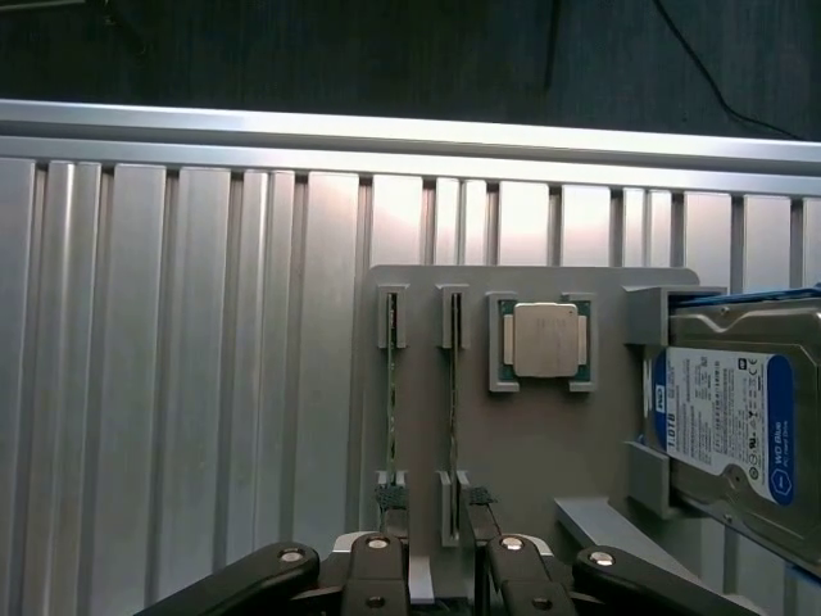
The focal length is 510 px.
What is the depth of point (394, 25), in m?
1.19
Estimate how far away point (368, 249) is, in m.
0.32
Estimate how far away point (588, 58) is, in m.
1.21
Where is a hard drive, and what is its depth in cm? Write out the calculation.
Pixel: (734, 404)
Opposite edges: (733, 297), (733, 526)
Span in the image = 526 - 297 = 229 px
Real span ≈ 10.4 cm
Depth = focal length × real span / span in the image = 510 × 10.4 / 229 = 23.2 cm
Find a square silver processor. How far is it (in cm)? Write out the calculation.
Pixel: (545, 327)
Opposite edges: (546, 303), (546, 376)
Span in the image = 376 - 303 = 73 px
Real span ≈ 4.2 cm
Depth = focal length × real span / span in the image = 510 × 4.2 / 73 = 29.3 cm
